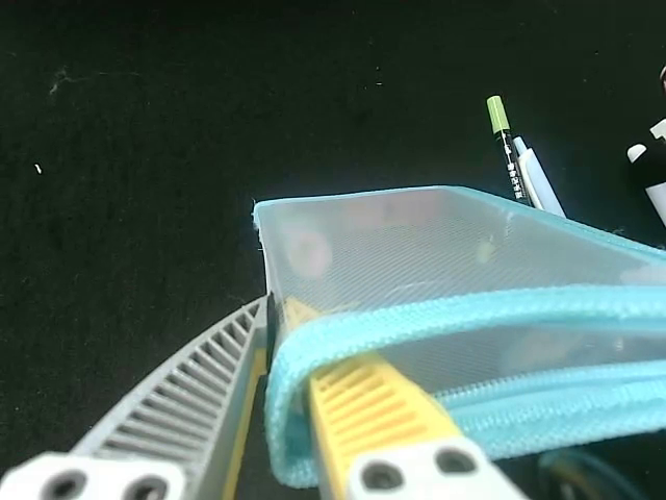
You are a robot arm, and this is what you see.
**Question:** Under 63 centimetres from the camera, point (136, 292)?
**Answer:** yes

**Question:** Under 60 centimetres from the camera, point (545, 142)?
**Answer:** yes

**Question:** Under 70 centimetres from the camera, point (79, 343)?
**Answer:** yes

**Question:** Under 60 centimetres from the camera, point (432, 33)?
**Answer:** yes

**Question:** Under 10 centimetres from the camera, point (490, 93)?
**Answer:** no

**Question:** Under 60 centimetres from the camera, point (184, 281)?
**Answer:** yes

